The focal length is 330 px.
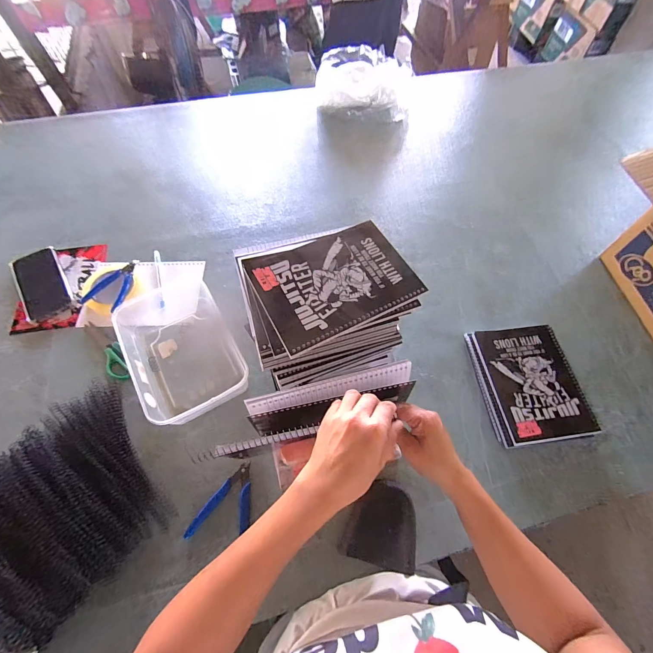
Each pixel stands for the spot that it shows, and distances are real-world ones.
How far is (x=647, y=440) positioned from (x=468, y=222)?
0.529 m

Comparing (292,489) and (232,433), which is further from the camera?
(232,433)

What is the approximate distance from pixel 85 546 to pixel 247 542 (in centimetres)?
29.0

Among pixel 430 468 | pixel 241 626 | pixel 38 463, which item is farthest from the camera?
pixel 38 463

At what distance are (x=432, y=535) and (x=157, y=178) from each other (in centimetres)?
98.8

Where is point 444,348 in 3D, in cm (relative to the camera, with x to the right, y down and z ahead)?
(21.9, 4.2, 59.3)

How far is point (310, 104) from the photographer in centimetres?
104.0

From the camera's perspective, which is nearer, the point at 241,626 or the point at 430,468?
the point at 241,626

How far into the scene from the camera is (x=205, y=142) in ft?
3.330

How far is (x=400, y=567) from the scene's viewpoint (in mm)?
412

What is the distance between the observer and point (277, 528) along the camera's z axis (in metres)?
0.280

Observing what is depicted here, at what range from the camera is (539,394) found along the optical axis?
528 mm

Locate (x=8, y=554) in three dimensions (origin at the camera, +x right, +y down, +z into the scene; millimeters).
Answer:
(-377, 273, 392)

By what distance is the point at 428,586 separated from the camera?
394mm

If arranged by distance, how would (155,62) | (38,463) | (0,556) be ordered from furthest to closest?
(155,62)
(38,463)
(0,556)

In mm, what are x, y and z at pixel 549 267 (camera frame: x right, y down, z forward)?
(479, -123, 692)

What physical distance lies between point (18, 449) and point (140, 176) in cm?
69.0

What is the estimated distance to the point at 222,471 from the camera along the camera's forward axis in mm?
514

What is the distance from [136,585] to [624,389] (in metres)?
0.827

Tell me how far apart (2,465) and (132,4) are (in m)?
1.869

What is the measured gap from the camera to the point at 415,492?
1.623 feet

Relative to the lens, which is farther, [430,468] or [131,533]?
[131,533]

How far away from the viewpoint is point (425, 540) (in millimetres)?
465
